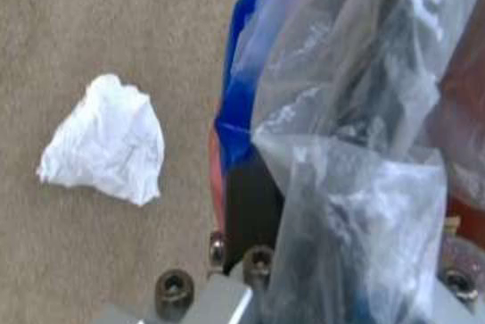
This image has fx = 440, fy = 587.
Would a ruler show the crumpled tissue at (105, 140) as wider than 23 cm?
No
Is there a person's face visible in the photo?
No, there is no face visible in the photo.
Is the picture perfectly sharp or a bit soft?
The picture is a bit soft, with fine details slightly blurred.
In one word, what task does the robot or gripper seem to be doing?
Grasping
